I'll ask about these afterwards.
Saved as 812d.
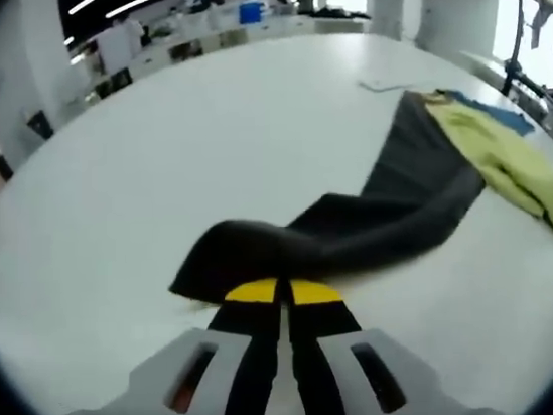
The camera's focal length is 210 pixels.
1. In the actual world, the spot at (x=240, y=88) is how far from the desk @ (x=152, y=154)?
About 0.198 meters.
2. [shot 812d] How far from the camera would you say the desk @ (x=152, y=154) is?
About 0.246 meters.
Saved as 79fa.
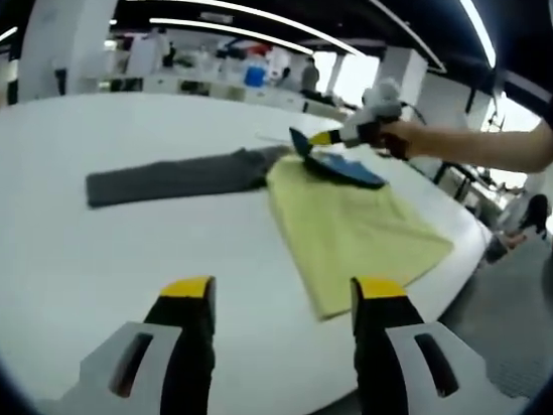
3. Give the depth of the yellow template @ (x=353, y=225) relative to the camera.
About 0.330 meters.
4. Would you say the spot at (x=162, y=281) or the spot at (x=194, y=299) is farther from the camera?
The spot at (x=162, y=281).
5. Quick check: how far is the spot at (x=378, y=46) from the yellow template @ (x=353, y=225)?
About 5.717 meters.
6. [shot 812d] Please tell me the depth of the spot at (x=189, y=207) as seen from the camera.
About 0.185 meters.
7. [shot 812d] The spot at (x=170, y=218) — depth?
About 0.180 meters.
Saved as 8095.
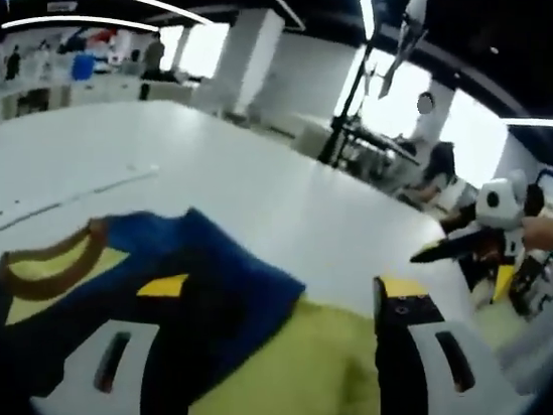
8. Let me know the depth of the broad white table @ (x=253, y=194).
About 0.339 meters.
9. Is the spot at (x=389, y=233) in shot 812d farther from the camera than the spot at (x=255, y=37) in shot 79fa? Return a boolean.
False
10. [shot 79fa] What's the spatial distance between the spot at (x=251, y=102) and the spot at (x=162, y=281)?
About 2.429 meters.
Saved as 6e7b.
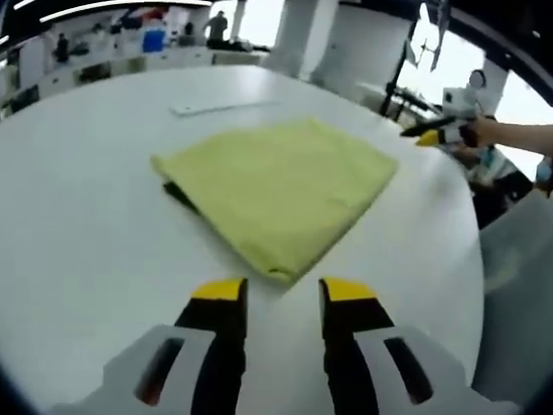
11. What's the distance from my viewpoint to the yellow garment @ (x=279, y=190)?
About 0.239 meters.
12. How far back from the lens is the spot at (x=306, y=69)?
About 3.668 meters.
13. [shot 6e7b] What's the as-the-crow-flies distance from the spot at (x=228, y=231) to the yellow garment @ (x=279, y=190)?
About 0.081 meters.
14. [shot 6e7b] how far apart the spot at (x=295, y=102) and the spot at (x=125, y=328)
About 0.624 meters.
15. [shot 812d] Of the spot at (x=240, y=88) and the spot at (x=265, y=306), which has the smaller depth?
The spot at (x=265, y=306).
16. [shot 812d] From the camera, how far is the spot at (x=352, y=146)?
About 0.215 meters.
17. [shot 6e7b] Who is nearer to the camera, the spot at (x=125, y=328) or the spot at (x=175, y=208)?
The spot at (x=125, y=328).
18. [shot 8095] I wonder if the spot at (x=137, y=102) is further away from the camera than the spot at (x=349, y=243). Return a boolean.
True
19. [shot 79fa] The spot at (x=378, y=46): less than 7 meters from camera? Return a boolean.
True
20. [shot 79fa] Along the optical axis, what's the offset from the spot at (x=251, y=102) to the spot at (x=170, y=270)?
About -2.047 meters.
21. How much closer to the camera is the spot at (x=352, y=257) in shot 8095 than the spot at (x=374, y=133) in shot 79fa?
0.070 meters.
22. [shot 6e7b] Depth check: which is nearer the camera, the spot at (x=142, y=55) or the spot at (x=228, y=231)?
The spot at (x=228, y=231).
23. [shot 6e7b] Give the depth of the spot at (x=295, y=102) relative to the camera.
About 0.566 meters.
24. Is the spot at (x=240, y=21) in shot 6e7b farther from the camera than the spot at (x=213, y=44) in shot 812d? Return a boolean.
True
